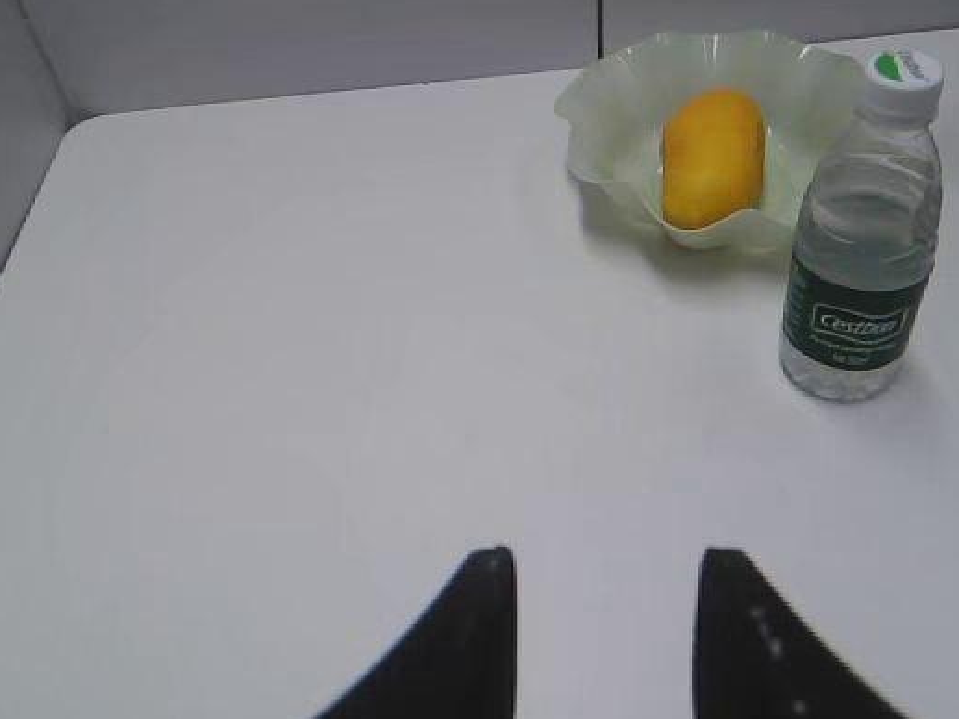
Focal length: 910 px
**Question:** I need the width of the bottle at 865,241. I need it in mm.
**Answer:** 57 millimeters wide.

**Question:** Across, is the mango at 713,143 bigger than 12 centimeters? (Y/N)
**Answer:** N.

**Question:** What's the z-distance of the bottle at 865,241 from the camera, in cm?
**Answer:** It's 38.9 centimeters away.

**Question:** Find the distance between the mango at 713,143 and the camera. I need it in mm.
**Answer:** It's about 528 millimeters away.

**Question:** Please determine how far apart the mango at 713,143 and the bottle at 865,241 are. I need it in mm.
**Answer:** 165 millimeters

